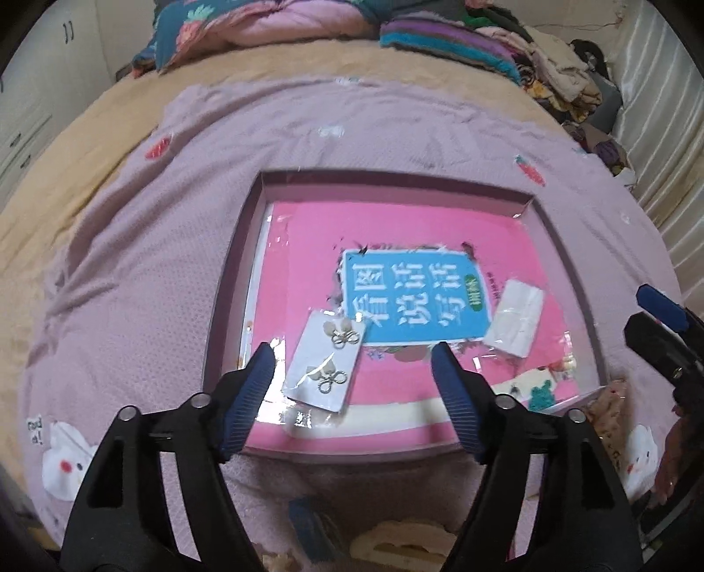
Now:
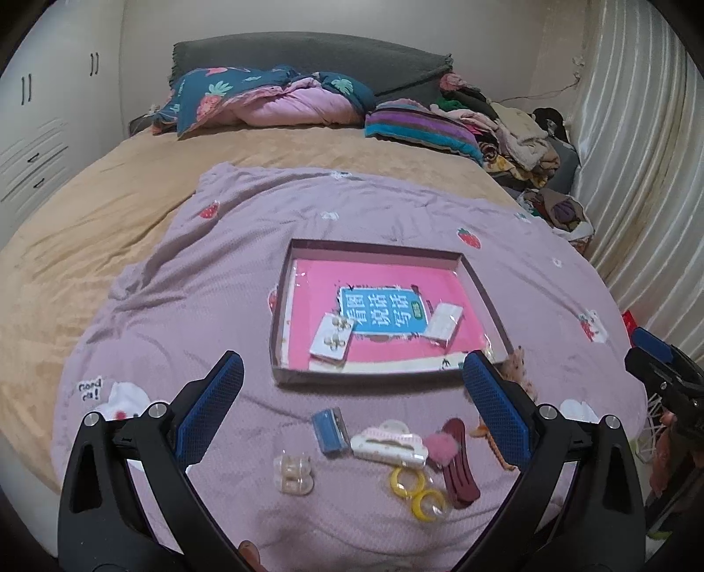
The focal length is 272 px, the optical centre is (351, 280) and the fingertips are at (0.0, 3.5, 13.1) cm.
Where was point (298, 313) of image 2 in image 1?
[267, 305]
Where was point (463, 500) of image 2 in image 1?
out of view
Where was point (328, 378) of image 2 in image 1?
[309, 457]
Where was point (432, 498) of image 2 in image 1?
out of view
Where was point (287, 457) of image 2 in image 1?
out of view
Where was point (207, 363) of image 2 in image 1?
[131, 393]
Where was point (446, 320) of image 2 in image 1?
[521, 316]
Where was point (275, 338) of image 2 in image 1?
[220, 360]
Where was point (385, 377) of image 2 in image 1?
[416, 450]
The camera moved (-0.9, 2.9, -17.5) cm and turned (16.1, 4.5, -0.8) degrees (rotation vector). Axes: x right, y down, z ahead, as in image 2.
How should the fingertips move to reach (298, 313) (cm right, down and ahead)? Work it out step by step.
In image 1: (267, 305)
Lens distortion: small
With the camera's turn undone = (267, 305) rotated by (-16.1, -4.5, 0.8) degrees = (235, 387)
Shift in y = 387 − 313 = 74 px
Pixels from centre = 387 − 280 = 107 px
Depth = (focal length × move down − pixels from centre × move ahead) / shift = (272 × 2.9 − 107 × (-17.5)) / 74 = (788.8 − (-1872.5)) / 74 = 2661.3 / 74 = 36.0 cm
Right of the camera = (x − centre x) × depth / focal length = (298 − 351) × 36.0 / 272 = -7.0 cm
Down from the camera = (y − centre y) × depth / focal length = (313 − 280) × 36.0 / 272 = 4.4 cm
Offset = (right, down, depth) − fingertips = (-7.0, 4.4, 36.0) − (0.0, 3.5, 13.1) = (-7.0, 0.9, 22.9) cm
Would closing now pinch that exact spot? no
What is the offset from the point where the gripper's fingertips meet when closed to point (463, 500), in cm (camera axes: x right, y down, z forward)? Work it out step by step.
In image 1: out of view, so can't triangulate
Depth ≈ 18.4 cm
Right of the camera ≈ 11.1 cm
Down from the camera ≈ 21.8 cm
Offset = (right, down, depth) − fingertips = (11.1, 21.8, 18.4) − (0.0, 3.5, 13.1) = (11.1, 18.3, 5.3) cm
Would closing now pinch that exact spot? no
